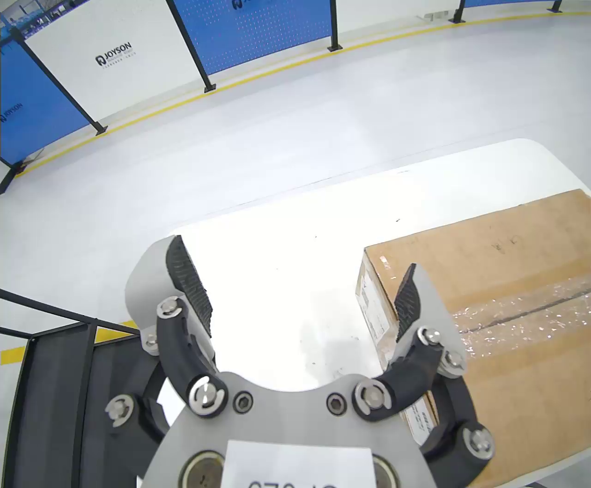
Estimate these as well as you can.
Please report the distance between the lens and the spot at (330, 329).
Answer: 390 mm
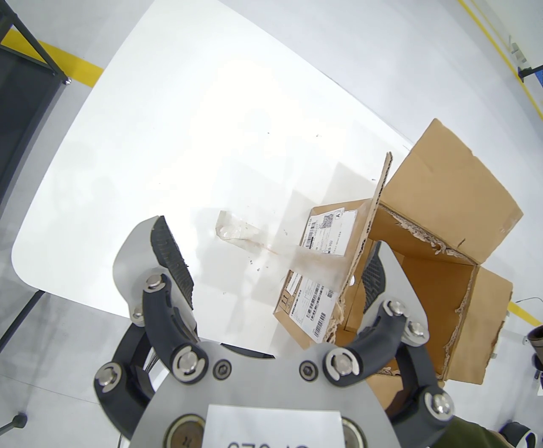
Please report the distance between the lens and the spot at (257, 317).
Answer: 401 mm
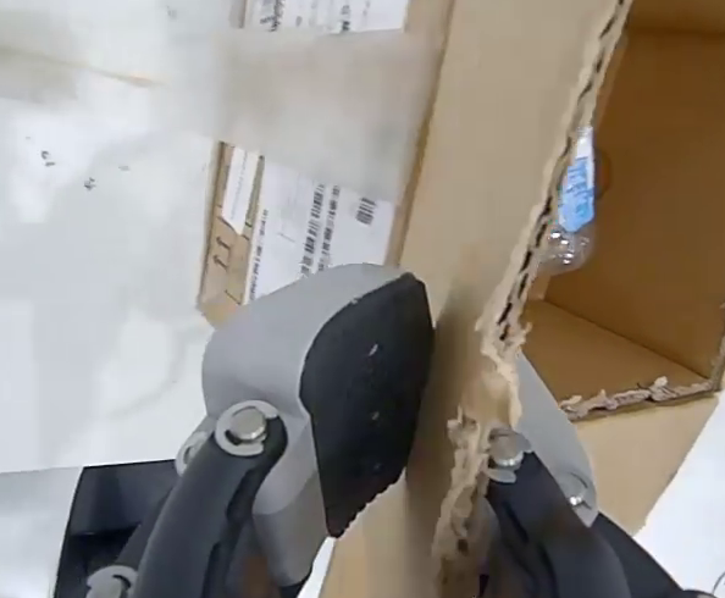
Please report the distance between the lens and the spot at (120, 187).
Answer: 295 mm
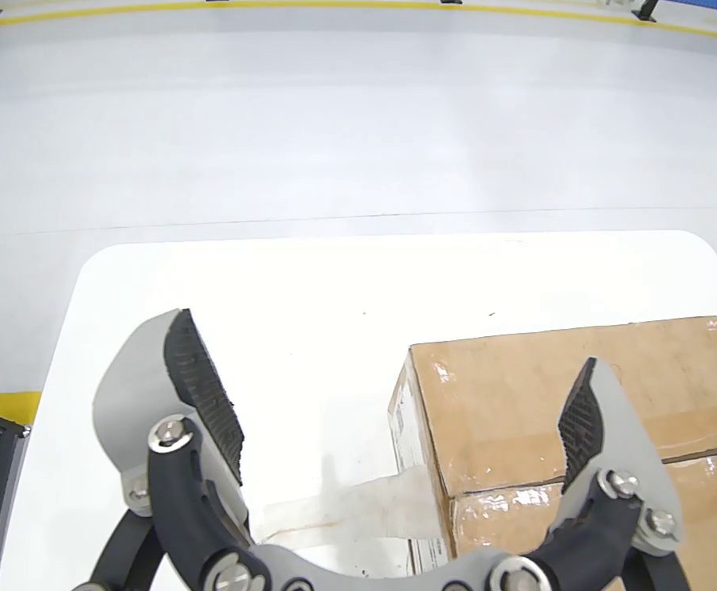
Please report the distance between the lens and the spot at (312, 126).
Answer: 1767 mm
